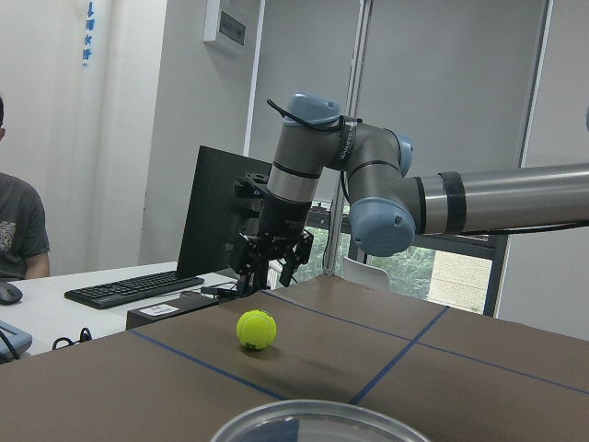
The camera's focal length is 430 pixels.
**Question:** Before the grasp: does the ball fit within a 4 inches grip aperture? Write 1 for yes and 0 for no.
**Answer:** 1

